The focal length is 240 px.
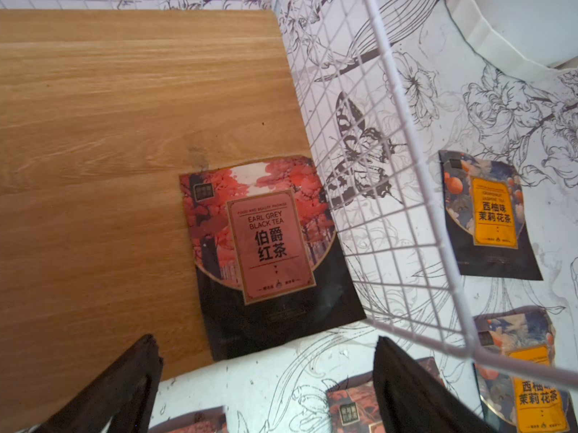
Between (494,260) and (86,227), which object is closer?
(86,227)

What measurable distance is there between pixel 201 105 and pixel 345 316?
0.129 meters

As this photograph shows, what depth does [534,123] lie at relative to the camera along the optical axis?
9.13 inches

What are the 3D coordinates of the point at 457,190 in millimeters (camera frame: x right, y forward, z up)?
(121, 189, 18)

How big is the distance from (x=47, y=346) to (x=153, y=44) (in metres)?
0.147

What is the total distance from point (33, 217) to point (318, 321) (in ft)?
0.446

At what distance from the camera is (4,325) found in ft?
0.284

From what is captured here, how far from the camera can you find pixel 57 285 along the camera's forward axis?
94 mm

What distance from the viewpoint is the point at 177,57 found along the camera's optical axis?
131 mm

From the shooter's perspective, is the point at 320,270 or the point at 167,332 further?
the point at 320,270

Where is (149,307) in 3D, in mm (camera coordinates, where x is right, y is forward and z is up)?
(-63, 104, -38)

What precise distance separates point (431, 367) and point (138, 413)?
0.534 feet

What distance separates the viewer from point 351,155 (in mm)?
169

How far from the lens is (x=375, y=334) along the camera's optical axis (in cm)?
15.3

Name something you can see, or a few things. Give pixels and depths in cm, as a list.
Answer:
- shelf (83, 149): 10.7 cm

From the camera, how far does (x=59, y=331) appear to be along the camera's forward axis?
0.303 feet

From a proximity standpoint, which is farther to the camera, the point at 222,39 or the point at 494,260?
the point at 494,260

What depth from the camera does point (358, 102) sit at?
0.177m
